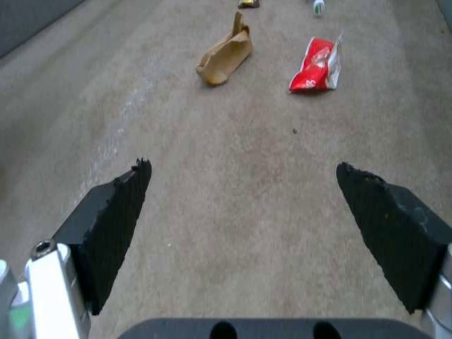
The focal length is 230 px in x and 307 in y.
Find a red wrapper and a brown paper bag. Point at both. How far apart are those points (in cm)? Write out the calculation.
Red wrapper: pixel (319, 72), depth ≈ 49.3 cm
Brown paper bag: pixel (225, 57), depth ≈ 55.1 cm
Gap in the image plane ≈ 20.9 cm
Depth gap = 55.1 - 49.3 = 5.8 cm
Straight-line distance = √(gap in the image plane² + depth gap²) = √(20.9² + 5.8²) = 21.7 cm
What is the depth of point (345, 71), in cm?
55.2
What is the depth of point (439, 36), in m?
0.602
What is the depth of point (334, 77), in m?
0.517
